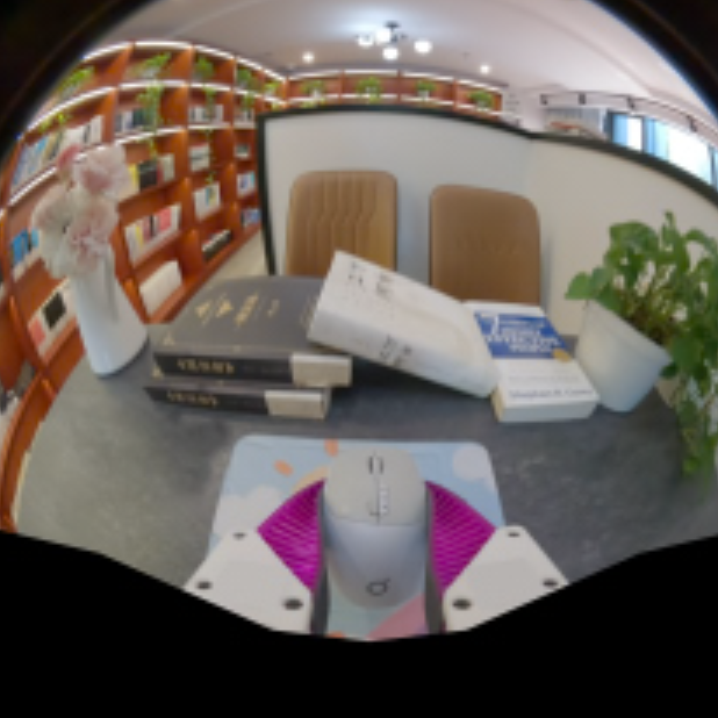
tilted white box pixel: (406, 322)
